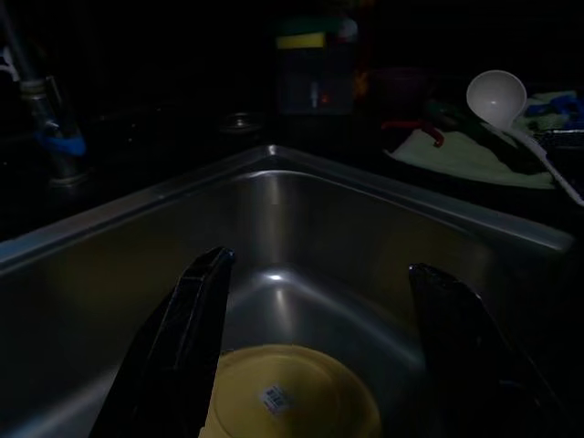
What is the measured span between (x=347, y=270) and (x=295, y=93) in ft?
0.96

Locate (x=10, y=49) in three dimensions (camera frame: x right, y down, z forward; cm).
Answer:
(-25.7, -15.1, 33.2)

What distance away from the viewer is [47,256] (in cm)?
33.8

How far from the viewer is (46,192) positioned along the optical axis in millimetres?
391

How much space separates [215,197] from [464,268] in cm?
28.6

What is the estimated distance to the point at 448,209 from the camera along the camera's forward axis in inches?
14.24

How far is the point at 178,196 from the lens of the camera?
420 mm

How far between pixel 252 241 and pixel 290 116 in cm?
22.3

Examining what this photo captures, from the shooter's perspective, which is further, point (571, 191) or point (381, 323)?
point (381, 323)

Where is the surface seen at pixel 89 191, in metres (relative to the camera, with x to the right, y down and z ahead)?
(-0.221, -0.027, 0.396)

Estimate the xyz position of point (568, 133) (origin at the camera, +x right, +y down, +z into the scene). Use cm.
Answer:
(30.6, -9.2, 40.7)

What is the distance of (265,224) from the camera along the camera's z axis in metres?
0.49

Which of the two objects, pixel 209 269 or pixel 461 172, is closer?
pixel 209 269

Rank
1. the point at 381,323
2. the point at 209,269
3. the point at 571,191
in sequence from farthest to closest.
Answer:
the point at 381,323 > the point at 571,191 > the point at 209,269

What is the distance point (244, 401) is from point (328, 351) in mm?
124

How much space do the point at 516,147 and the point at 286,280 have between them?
33.3 centimetres

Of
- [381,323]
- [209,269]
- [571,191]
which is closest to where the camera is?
[209,269]

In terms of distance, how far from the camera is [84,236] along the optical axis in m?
0.36

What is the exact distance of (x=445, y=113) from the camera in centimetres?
49.8

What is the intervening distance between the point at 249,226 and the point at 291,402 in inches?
8.56

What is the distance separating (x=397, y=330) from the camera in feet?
1.48

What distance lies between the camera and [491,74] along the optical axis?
1.592 ft

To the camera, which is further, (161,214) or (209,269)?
(161,214)
